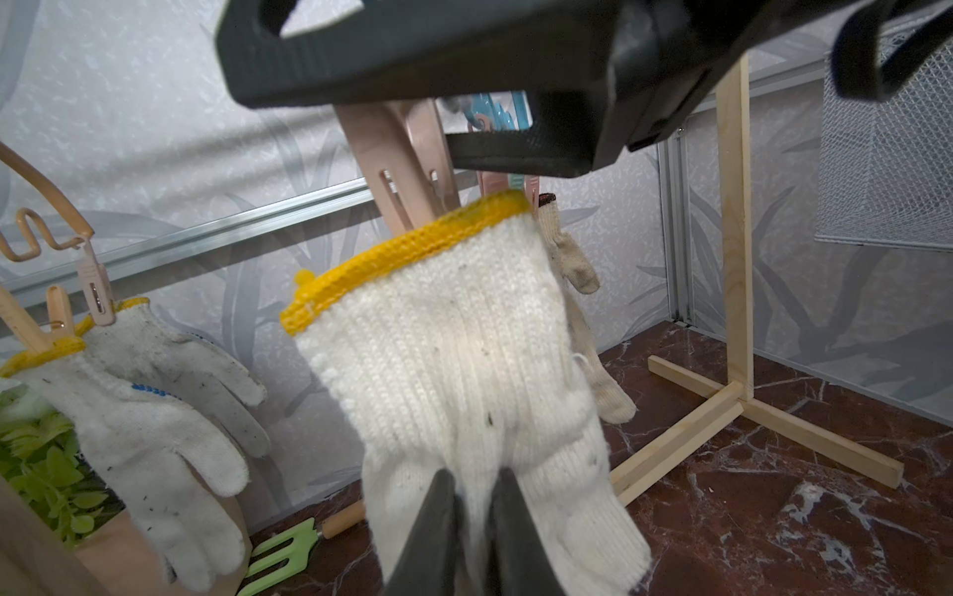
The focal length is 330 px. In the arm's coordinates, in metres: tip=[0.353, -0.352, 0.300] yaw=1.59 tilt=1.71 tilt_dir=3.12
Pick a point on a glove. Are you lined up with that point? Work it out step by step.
Glove: pixel (452, 361)
Going straight down, the gripper lands at: (475, 485)
Gap right in the image ~ 0.002 m
Gap up in the image ~ 0.009 m
Image right, in the arm's axes = (cos(yaw), sin(yaw)) = (cos(1.59), sin(1.59)) = (-0.019, 1.000)
Image up, in the arm's axes = (-sin(yaw), cos(yaw)) = (-1.000, -0.019)
Move = gap right * image right + gap up * image up = 0.002 * (-0.019, 1.000) + 0.009 * (-1.000, -0.019) = (-0.009, 0.002) m
New position = tip + move = (0.353, -0.352) + (-0.009, 0.002) = (0.344, -0.350) m
Length of the move = sqrt((-0.009)**2 + 0.002**2) = 0.009 m
Lined up (within 0.02 m)? 0.009 < 0.02, so yes
